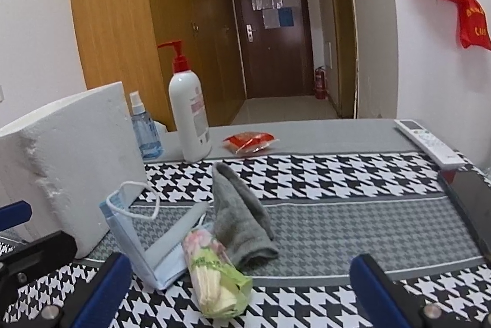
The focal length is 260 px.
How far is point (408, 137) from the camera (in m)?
0.412
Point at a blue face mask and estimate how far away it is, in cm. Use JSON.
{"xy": [165, 273], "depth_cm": 22.1}
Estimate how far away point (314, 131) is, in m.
0.483
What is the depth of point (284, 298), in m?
0.194
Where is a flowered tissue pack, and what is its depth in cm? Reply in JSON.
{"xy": [216, 280], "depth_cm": 17.5}
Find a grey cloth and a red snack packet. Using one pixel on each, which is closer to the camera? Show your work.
Grey cloth: at (242, 222), depth ≈ 22.2 cm
Red snack packet: at (251, 141), depth ≈ 41.6 cm
Depths: 22.2 < 41.6
Answer: grey cloth
